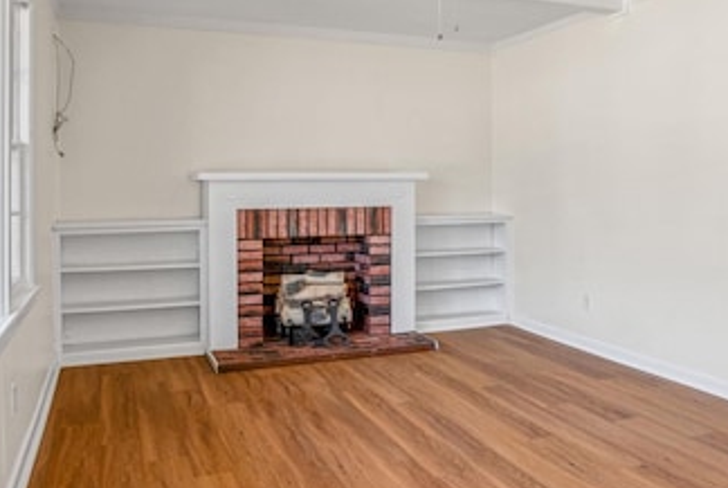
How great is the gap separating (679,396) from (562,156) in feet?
6.68

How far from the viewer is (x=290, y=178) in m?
5.24

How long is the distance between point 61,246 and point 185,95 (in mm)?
1430

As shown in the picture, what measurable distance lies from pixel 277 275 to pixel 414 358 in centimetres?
130

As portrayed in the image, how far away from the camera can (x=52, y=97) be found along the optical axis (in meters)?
4.59

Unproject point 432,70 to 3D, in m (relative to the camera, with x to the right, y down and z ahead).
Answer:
(0.62, -1.55, 6.03)

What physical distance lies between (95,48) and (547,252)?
383 cm

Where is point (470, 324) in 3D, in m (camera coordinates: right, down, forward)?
(0.94, 0.68, 6.04)

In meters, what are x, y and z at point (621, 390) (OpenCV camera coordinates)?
(1.58, 0.88, 4.25)

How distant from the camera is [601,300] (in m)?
5.01

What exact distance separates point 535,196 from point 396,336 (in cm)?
162

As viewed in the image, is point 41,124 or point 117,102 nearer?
point 41,124

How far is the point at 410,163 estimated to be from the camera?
604cm

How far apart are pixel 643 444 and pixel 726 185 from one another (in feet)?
5.33

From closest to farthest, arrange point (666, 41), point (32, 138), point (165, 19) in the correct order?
1. point (32, 138)
2. point (666, 41)
3. point (165, 19)

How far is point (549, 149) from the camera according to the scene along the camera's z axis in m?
5.50

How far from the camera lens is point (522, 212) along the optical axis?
588cm

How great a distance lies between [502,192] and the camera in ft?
20.3

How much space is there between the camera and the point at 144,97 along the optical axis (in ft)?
17.2

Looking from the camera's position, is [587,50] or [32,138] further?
[587,50]

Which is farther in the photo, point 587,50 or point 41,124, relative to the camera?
point 587,50

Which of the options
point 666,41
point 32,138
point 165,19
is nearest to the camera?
point 32,138

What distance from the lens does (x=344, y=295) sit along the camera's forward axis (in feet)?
18.0
